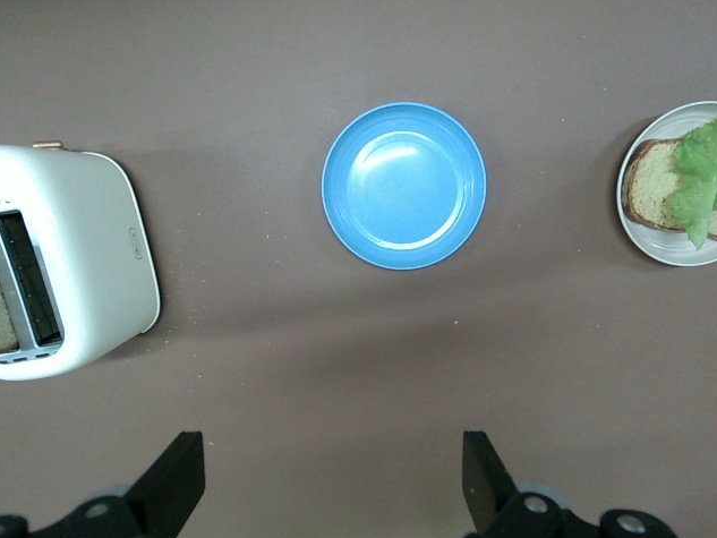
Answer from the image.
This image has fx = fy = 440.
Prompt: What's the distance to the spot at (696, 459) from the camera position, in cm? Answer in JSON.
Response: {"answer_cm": 61.9}

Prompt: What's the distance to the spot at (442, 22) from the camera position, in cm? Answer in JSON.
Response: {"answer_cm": 52.2}

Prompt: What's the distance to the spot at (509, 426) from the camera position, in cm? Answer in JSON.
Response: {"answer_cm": 61.0}

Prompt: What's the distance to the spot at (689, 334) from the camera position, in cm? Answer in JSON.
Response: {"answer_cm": 58.8}

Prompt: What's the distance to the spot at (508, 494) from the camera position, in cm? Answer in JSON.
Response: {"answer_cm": 11.2}

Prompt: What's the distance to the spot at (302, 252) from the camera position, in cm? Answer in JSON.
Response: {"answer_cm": 56.8}

